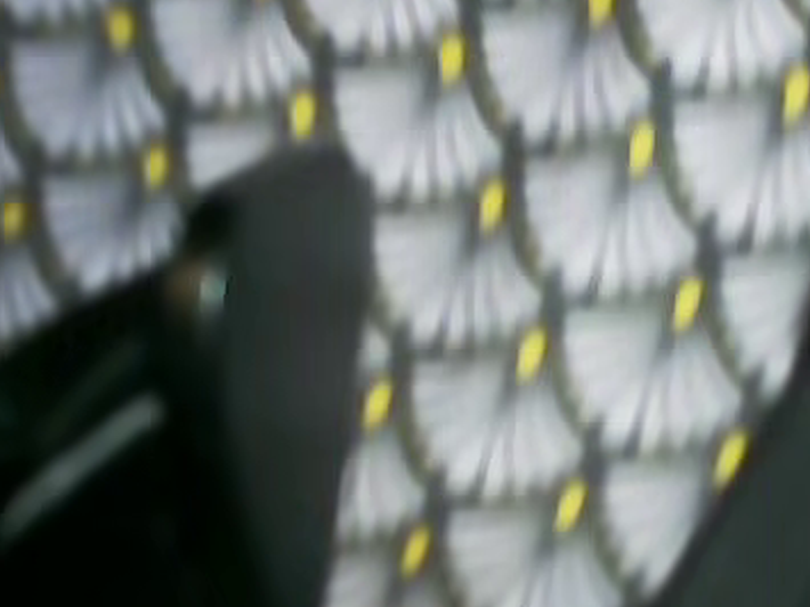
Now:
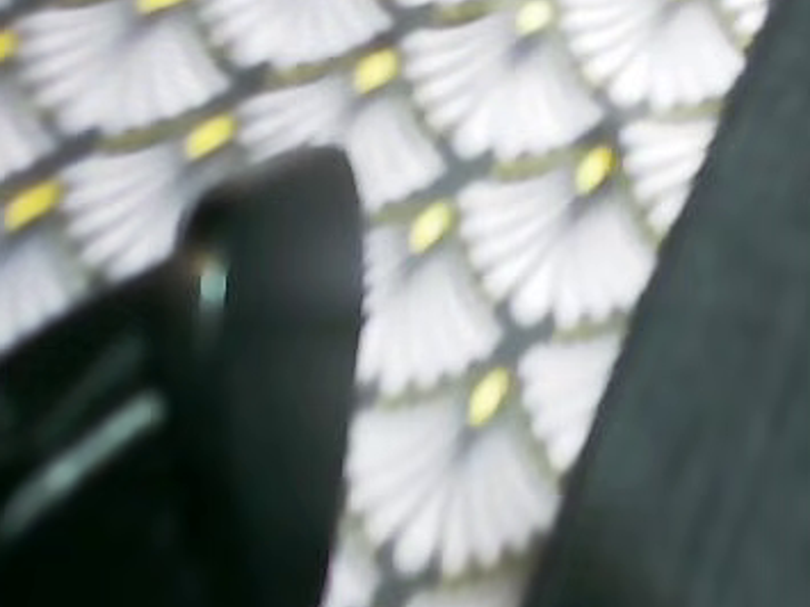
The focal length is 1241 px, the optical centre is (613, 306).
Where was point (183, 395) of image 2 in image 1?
on the gripper
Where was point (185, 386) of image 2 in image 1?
on the gripper
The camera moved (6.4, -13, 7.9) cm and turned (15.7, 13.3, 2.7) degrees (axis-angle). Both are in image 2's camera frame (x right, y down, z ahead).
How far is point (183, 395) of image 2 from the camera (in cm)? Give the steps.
Same point in image 1: it moves with the camera, so can't triangulate
Depth ≈ 8.4 cm
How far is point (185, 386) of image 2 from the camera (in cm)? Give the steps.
Same point in image 1: it moves with the camera, so can't triangulate
Depth ≈ 8.4 cm
